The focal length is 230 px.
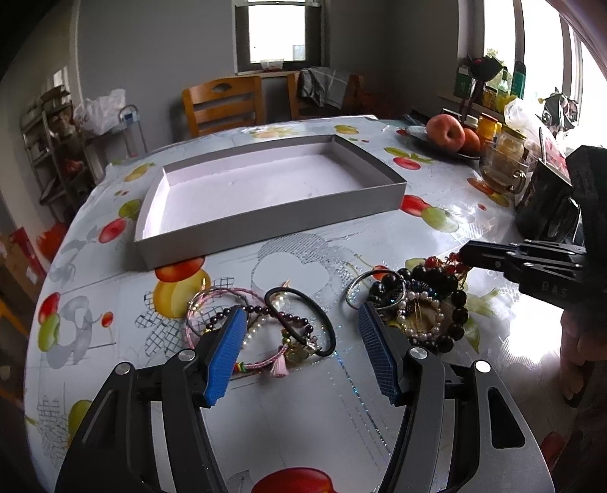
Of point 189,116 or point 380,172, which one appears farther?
point 189,116

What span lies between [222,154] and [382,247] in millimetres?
266

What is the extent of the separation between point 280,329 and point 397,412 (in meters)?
0.10

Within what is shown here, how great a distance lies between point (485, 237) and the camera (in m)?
0.23

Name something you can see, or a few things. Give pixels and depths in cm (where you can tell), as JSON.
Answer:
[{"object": "apple", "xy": [445, 132], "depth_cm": 37.6}, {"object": "glass mug", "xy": [500, 167]}, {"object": "silver bangle", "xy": [354, 288]}, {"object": "black container", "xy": [542, 204]}, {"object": "shallow grey box tray", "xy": [273, 216], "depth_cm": 20.3}, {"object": "black bead bracelet", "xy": [451, 299]}]

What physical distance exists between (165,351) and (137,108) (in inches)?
51.75

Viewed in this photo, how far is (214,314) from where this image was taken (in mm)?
165

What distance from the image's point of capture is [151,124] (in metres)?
0.92

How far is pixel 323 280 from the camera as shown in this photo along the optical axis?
0.19 meters

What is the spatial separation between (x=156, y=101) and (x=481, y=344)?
143.9cm

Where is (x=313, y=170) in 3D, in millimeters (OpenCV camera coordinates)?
(14, -118, 330)

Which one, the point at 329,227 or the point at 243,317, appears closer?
the point at 243,317

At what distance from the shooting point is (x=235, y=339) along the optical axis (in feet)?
0.32

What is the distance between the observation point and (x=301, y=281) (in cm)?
18.9

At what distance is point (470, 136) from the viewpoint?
0.39 meters

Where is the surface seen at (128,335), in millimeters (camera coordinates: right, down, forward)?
(-146, 70, 145)

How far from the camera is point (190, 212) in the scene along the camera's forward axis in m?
0.26

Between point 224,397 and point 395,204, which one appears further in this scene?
point 395,204
